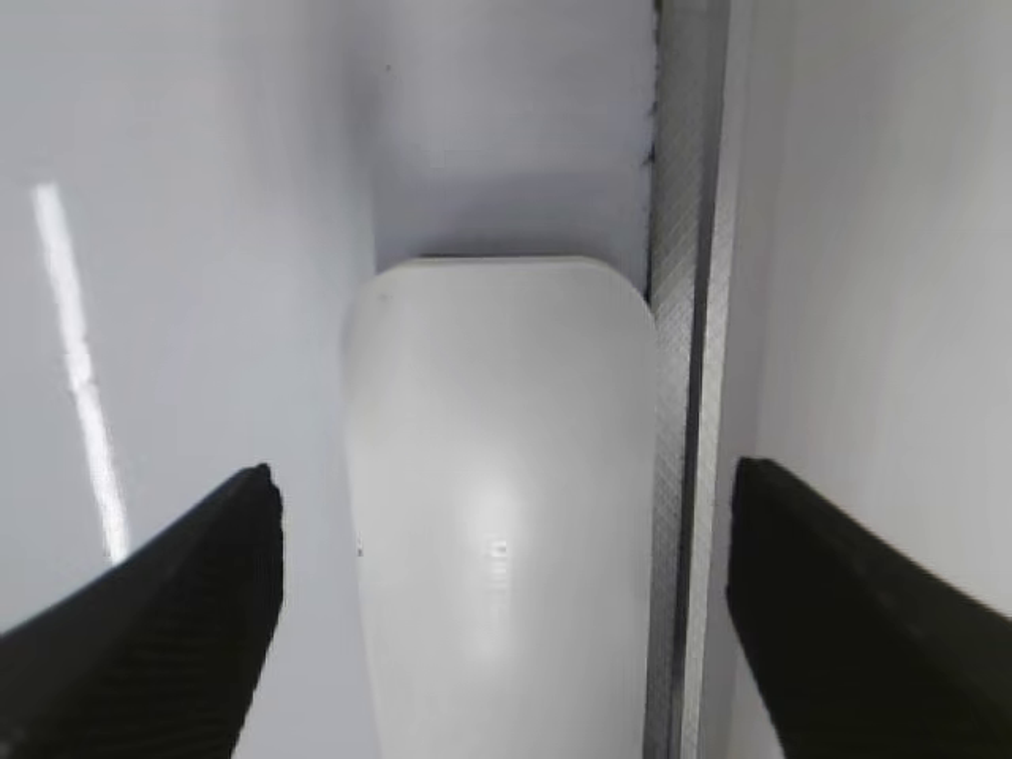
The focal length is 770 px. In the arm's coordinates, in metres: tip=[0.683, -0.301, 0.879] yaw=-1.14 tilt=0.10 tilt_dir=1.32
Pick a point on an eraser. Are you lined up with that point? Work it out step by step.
Eraser: at (498, 521)
Going straight down, the gripper lands at: (517, 369)
Error right in the image ≈ -0.005 m
Error up in the image ≈ -0.040 m
Image right, in the arm's axes = (cos(yaw), sin(yaw)) = (cos(-1.14), sin(-1.14)) = (0.418, -0.909)
Image up, in the arm's axes = (-sin(yaw), cos(yaw)) = (0.909, 0.418)
Move = error right × image right + error up × image up = -0.005 × (0.418, -0.909) + (-0.040) × (0.909, 0.418) = (-0.038, -0.012) m
Target = tip + move = (0.683, -0.301) + (-0.038, -0.012) = (0.645, -0.313) m
Length of the move = √((-0.038)² + (-0.012)²) = 0.040 m
Lined up (within 0.02 m)? 0.040 ≥ 0.02, so no
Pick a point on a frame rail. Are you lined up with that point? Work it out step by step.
Frame rail: at (688, 318)
Going straight down, the gripper lands at: (517, 369)
Error right in the image ≈ 0.037 m
Error up in the image ≈ 0.013 m
Image right, in the arm's axes = (cos(yaw), sin(yaw)) = (cos(-1.14), sin(-1.14)) = (0.418, -0.909)
Image up, in the arm's axes = (-sin(yaw), cos(yaw)) = (0.909, 0.418)
Move = error right × image right + error up × image up = 0.037 × (0.418, -0.909) + 0.013 × (0.909, 0.418) = (0.027, -0.028) m
Target = tip + move = (0.683, -0.301) + (0.027, -0.028) = (0.710, -0.329) m
Length of the move = √(0.027² + (-0.028)²) = 0.039 m
Lined up (within 0.02 m)? 0.039 ≥ 0.02, so no
